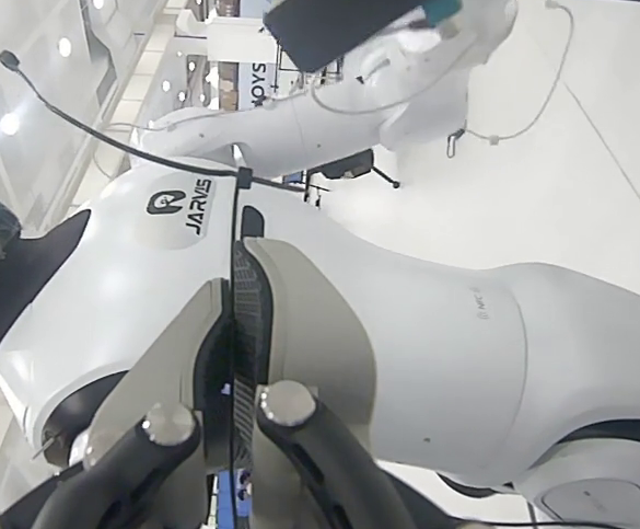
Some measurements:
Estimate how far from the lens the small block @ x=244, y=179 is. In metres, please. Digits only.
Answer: 0.46
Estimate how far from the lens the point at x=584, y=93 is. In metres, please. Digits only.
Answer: 1.95
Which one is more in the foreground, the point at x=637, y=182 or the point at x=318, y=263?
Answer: point at x=318, y=263
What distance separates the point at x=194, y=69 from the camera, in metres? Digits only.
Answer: 6.13
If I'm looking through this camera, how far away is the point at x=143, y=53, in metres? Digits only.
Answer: 6.06
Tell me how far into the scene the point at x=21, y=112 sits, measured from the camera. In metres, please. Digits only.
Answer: 4.20
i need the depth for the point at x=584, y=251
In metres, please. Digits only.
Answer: 1.83
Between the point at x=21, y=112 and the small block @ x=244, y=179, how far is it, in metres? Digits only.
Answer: 4.68
